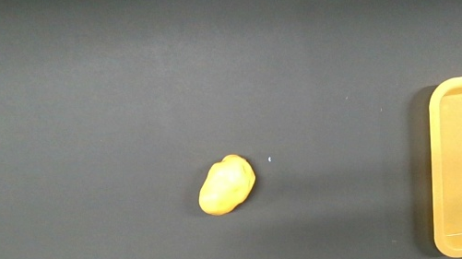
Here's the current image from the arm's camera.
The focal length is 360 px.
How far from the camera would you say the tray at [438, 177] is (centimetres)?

Around 51.6 cm

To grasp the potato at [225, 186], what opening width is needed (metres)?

Around 0.065 m

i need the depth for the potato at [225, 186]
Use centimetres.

Around 49.5 cm

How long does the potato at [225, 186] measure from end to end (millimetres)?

Around 92 mm

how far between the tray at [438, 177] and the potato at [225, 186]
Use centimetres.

Around 30.9 cm

